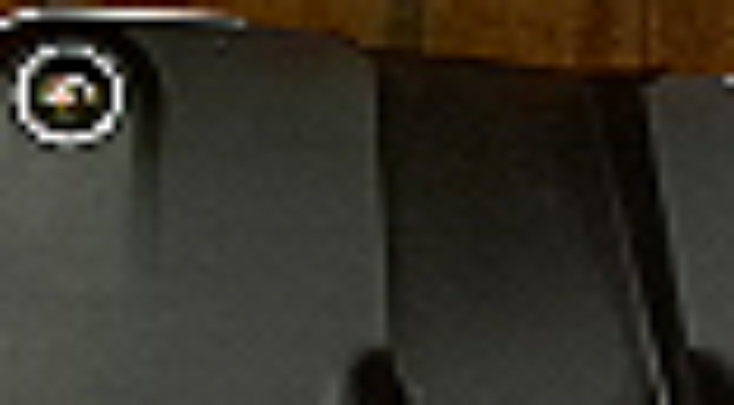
<question>Tell me the distance from the viewpoint to the spot at (164, 136). (in inches)</question>
<answer>18.1 inches</answer>
<question>Work out how far the spot at (117, 287) is from the camera's viewpoint. (in inches)</question>
<answer>17.2 inches</answer>
<question>Any idea how far the spot at (334, 315) is from the spot at (343, 324) (inches)?</question>
<answer>0.3 inches</answer>
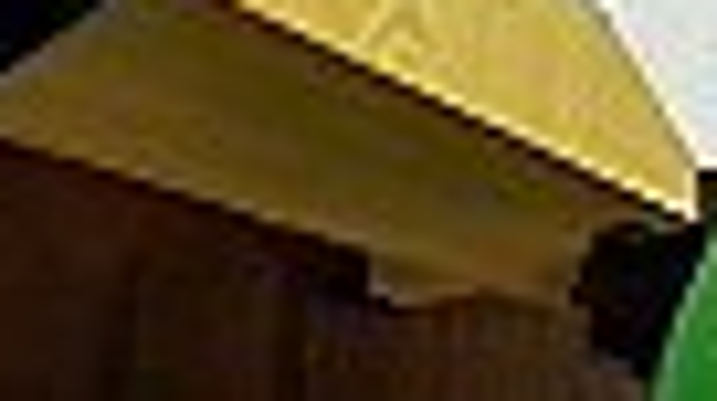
<question>Tell me the distance from the viewpoint to the spot at (332, 68). (in inches)</question>
<answer>10.1 inches</answer>
<question>Work out how far the spot at (353, 15) is from the camera's viewpoint. (in inches)</question>
<answer>9.9 inches</answer>
<question>Any idea how far the spot at (479, 395) is from the spot at (669, 26) (inches)?</question>
<answer>40.4 inches</answer>
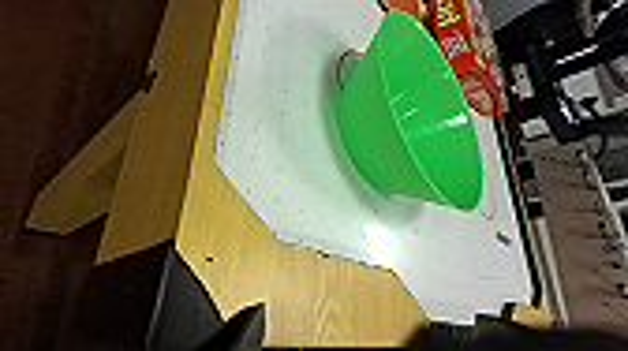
<question>Tell me the distance from the viewpoint to the spot at (525, 225). (in inches)</question>
<answer>28.3 inches</answer>
<question>Work out how far the spot at (364, 143) is from the camera's viewpoint. (in inches)</question>
<answer>11.9 inches</answer>
<question>Any idea how far the spot at (31, 80) is from the spot at (525, 225) (inches)?</question>
<answer>47.6 inches</answer>
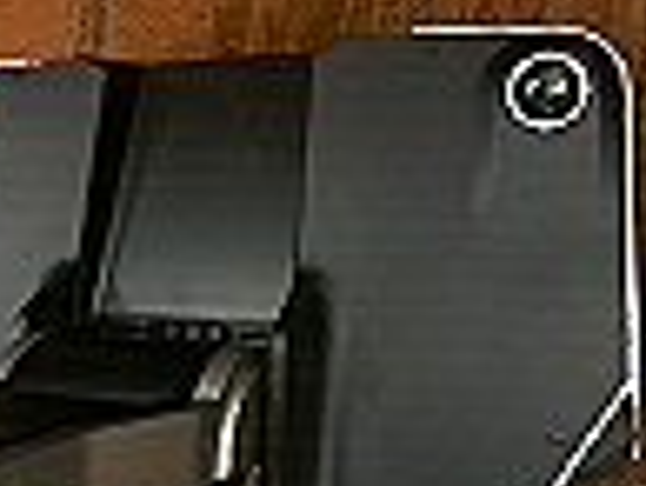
<question>Tell me the distance from the viewpoint to the spot at (609, 89). (in inches)</question>
<answer>15.4 inches</answer>
<question>Work out how far the spot at (229, 216) is from the camera's viewpoint. (in inches)</question>
<answer>19.6 inches</answer>
<question>Any idea how far the spot at (129, 229) is from the spot at (43, 183) (inches)?</question>
<answer>3.2 inches</answer>
